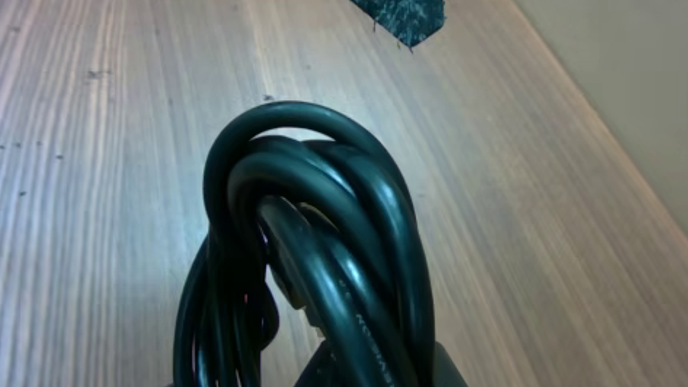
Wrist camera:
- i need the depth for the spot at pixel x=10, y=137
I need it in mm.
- ~400 millimeters.
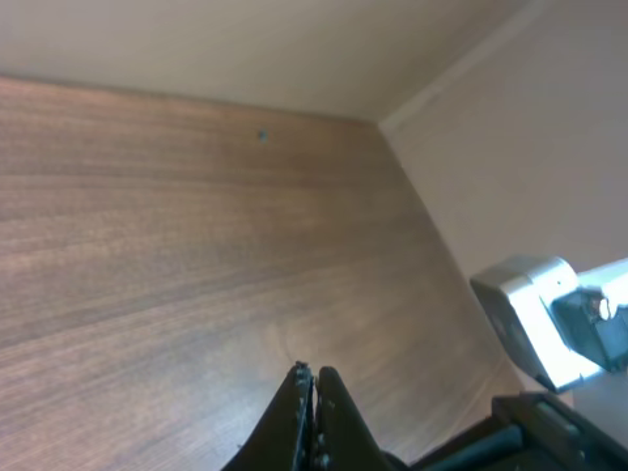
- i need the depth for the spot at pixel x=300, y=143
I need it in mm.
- ~629 millimeters.
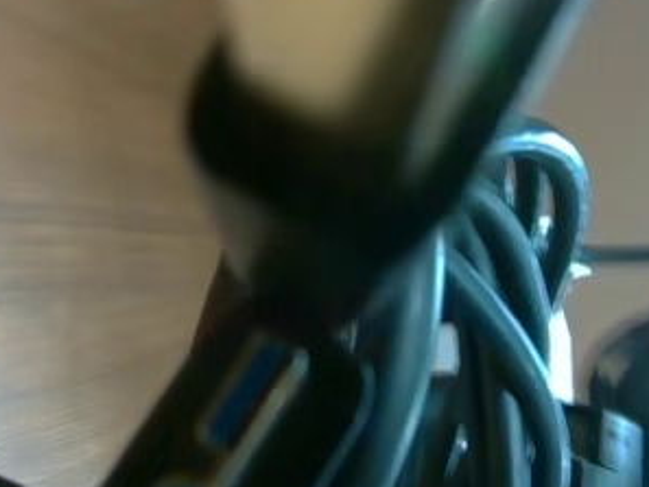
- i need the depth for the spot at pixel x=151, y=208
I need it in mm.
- ~534 millimeters.
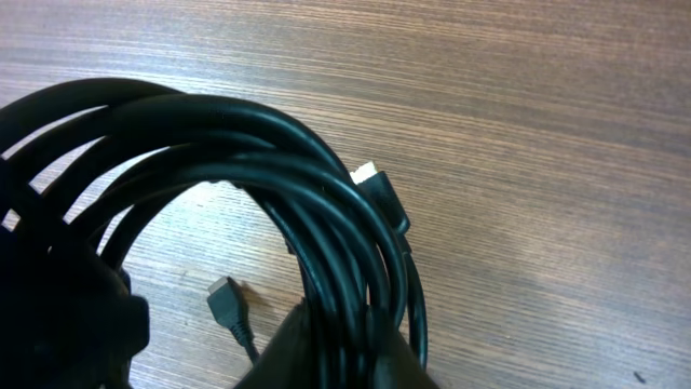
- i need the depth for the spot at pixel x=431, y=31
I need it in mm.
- ~243 millimeters.
